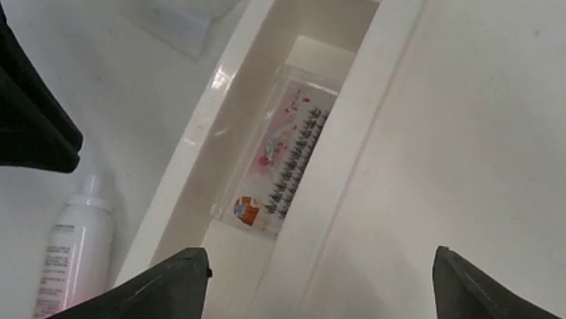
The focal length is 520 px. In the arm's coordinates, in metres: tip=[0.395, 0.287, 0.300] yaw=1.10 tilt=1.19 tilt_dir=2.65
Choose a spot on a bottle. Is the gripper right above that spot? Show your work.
Bottle: at (74, 273)
Going straight down, the gripper lands at: (319, 275)
Gap right in the image ≈ -0.180 m
Gap up in the image ≈ 0.032 m
Image right, in the arm's axes = (cos(yaw), sin(yaw)) = (cos(1.10), sin(1.10)) = (0.454, 0.891)
Image up, in the arm's axes = (-sin(yaw), cos(yaw)) = (-0.891, 0.454)
Move = gap right × image right + gap up × image up = -0.180 × (0.454, 0.891) + 0.032 × (-0.891, 0.454) = (-0.110, -0.146) m
Target = tip + move = (0.395, 0.287) + (-0.110, -0.146) = (0.285, 0.141) m
Distance to move = √((-0.110)² + (-0.146)²) = 0.183 m
Lined up (within 0.02 m)? 0.183 ≥ 0.02, so no
